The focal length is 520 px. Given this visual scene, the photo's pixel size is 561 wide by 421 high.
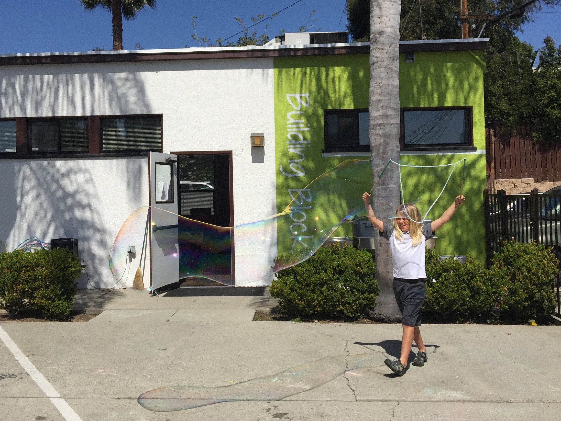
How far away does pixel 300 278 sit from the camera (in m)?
7.30

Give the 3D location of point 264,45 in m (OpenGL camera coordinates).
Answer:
(-0.32, 3.29, -10.35)

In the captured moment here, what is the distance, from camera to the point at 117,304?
882 centimetres

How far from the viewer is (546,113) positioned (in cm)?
1729

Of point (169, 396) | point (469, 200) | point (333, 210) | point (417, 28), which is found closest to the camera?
point (169, 396)

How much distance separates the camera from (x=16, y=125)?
1029cm

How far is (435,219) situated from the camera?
1005cm

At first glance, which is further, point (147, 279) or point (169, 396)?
point (147, 279)

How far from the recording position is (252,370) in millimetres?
5592

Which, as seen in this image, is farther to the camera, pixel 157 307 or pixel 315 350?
pixel 157 307

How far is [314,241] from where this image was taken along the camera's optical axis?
6552mm

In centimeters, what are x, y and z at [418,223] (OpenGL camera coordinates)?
(141, -13, -527)

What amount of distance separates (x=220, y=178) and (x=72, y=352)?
7.29 m

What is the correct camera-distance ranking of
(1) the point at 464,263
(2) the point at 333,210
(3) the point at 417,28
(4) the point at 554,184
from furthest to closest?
(3) the point at 417,28 > (4) the point at 554,184 > (1) the point at 464,263 > (2) the point at 333,210

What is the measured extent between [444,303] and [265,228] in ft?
8.70

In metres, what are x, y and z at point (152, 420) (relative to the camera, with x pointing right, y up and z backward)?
(-1.10, -1.81, -4.47)

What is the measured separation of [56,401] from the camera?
4836 millimetres

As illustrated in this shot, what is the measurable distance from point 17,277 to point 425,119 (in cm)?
757

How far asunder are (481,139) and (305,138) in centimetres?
334

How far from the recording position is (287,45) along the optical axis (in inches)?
394

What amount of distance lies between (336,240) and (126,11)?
17.7 meters

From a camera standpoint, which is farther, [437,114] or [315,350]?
[437,114]

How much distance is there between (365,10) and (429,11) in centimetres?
360
